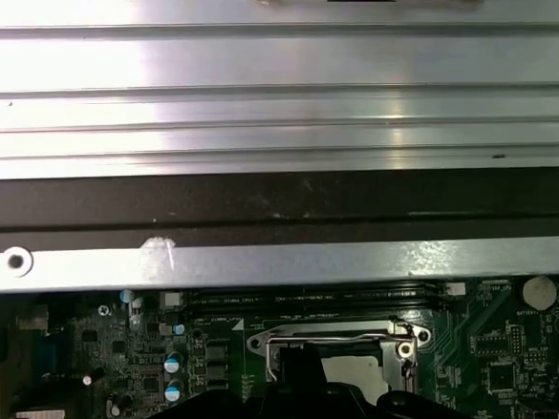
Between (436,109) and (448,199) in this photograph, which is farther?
(436,109)

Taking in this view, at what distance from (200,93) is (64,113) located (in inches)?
3.39

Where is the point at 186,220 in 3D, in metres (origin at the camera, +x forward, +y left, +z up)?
(0.061, 0.015, -0.002)

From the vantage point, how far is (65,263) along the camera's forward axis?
0.06m

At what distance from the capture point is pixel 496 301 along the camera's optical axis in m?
0.21

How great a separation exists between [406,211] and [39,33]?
0.862ft

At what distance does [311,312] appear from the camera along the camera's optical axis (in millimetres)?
209

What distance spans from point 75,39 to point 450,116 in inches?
9.58

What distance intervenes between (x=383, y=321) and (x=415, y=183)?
165 millimetres

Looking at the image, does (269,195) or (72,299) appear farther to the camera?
(72,299)

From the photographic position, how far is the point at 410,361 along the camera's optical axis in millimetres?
206

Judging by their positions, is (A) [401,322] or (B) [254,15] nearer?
(A) [401,322]

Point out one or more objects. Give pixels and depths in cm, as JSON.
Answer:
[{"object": "cpu", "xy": [358, 369], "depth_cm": 20.1}]

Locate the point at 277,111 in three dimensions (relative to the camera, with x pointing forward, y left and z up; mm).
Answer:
(243, 1, 63)

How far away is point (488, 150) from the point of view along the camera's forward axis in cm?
25.3

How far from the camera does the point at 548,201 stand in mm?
63

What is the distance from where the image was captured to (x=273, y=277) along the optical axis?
0.203 ft

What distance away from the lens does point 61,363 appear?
7.86 inches
